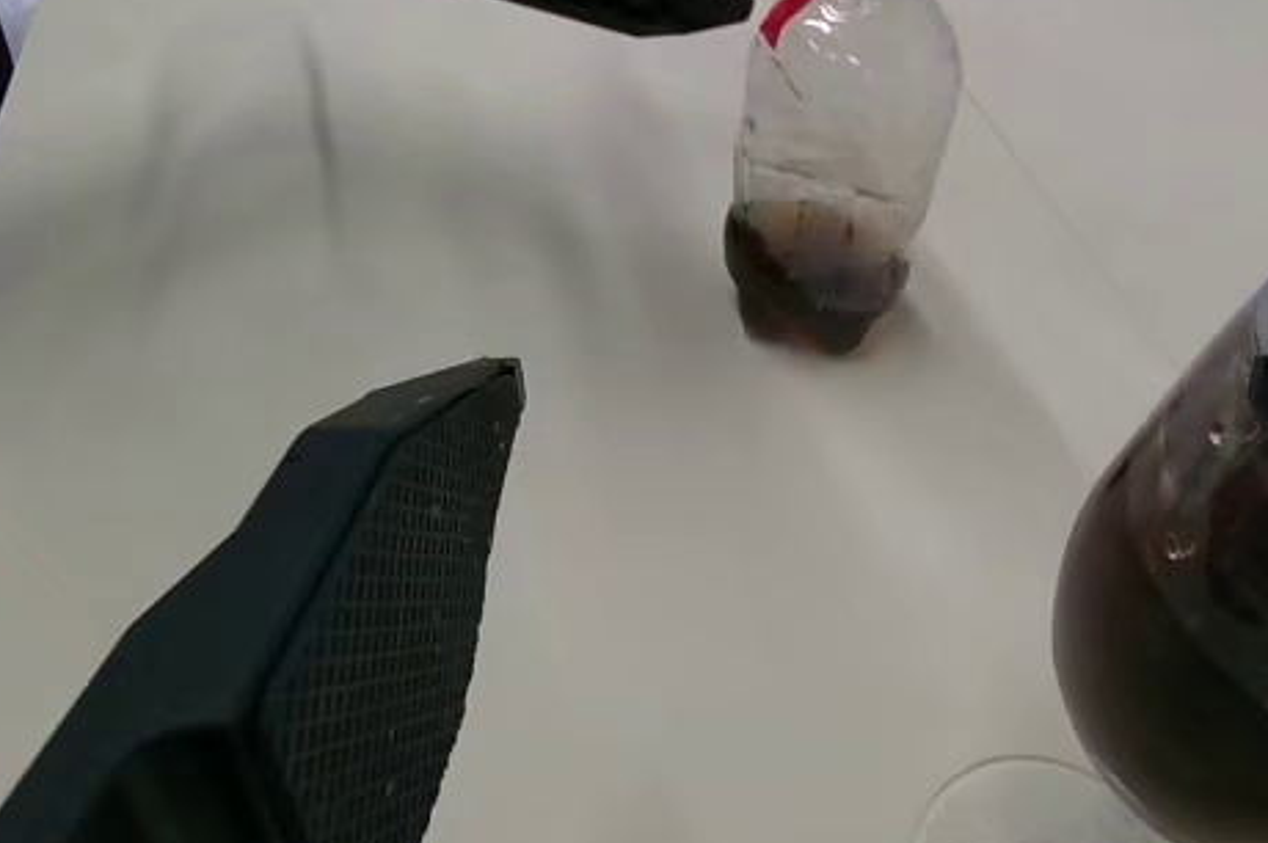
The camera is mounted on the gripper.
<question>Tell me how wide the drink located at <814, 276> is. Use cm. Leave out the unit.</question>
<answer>5.7</answer>
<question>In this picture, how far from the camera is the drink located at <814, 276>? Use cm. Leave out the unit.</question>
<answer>34.3</answer>
